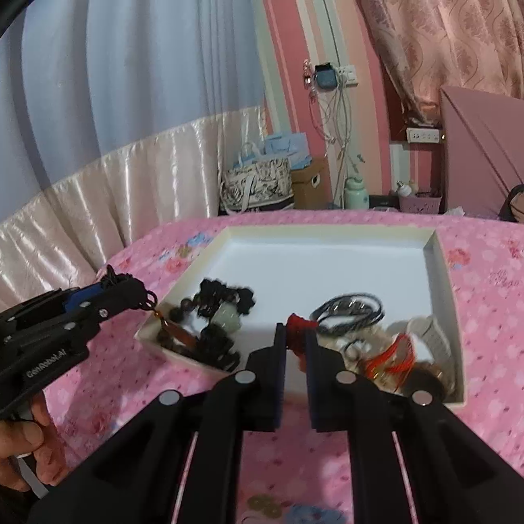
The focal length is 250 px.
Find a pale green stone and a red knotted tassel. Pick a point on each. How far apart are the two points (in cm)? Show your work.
Pale green stone: pixel (229, 317), depth ≈ 25.4 cm
Red knotted tassel: pixel (299, 325), depth ≈ 12.4 cm
Offset across the image ≈ 7.5 cm
Depth offset = 25.4 − 12.4 = 13.0 cm
Straight-line distance = √(offset across the image² + depth offset²) = √(7.5² + 13.0²) = 15.0 cm
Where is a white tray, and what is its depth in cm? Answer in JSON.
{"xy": [325, 230], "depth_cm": 34.7}
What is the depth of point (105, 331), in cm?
28.3
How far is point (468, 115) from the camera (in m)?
0.641
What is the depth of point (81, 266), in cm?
39.5
